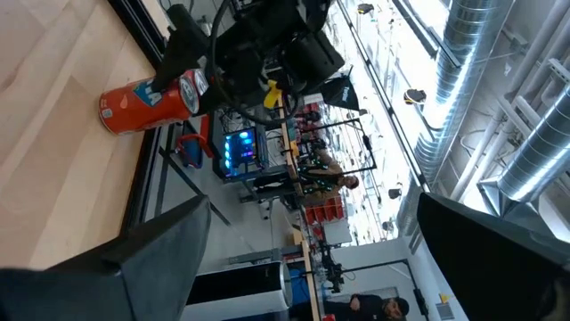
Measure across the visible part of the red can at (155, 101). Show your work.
True span ~ 13.4 cm
Endpoints: (100, 115), (197, 92)
Span in pixels = sqrt((197 - 100)**2 + (115 - 92)**2) = 100 px
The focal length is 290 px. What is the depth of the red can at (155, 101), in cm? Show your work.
Depth = focal length * true span / span in pixels = 290 * 13.4 / 100 = 38.9 cm
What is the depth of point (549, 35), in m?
2.215
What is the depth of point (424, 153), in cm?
414.3
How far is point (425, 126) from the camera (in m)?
3.834
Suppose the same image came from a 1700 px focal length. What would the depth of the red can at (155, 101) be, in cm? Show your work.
Depth = focal length * true span / span in pixels = 1700 * 13.4 / 100 = 227.8 cm
